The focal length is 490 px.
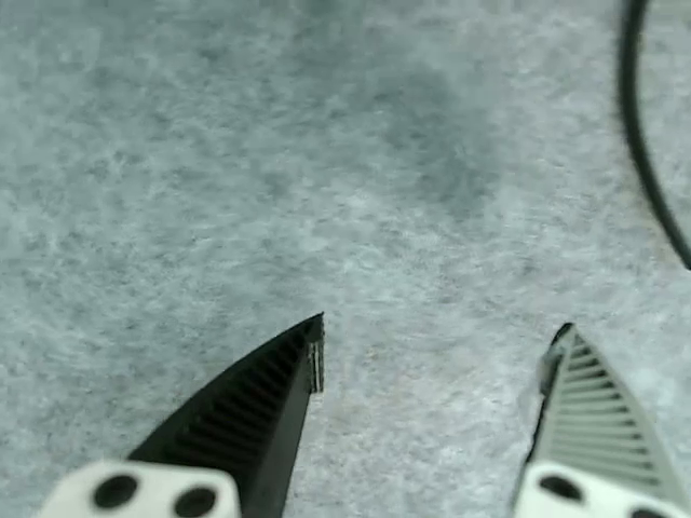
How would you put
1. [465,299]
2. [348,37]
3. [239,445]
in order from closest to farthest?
[239,445]
[348,37]
[465,299]

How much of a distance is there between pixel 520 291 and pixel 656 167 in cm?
5.0

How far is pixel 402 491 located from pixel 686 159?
138mm

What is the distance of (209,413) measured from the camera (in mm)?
92

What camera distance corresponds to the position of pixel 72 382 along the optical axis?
0.537 feet

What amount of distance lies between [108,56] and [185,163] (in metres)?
0.033

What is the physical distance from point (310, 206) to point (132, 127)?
0.054 m

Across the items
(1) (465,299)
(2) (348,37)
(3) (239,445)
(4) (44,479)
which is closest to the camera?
(3) (239,445)

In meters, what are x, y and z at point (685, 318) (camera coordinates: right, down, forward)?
(0.104, 0.018, 0.150)

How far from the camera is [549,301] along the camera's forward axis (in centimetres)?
14.9

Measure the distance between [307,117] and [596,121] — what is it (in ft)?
0.258

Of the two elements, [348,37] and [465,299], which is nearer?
[348,37]

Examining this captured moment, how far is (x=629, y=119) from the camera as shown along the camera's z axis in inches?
5.16

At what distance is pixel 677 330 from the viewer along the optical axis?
0.151 meters

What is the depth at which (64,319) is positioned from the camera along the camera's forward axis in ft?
0.512

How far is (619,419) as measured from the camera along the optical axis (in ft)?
0.290

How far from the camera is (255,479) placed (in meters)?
0.081

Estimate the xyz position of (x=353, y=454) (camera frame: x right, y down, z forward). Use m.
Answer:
(0.003, 0.068, 0.169)

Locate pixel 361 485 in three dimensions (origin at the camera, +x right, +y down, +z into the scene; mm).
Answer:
(6, 80, 173)

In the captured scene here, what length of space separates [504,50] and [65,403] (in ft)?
0.576

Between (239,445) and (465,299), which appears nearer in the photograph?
(239,445)

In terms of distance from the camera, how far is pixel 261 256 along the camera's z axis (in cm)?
14.7

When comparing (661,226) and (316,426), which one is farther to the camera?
(316,426)
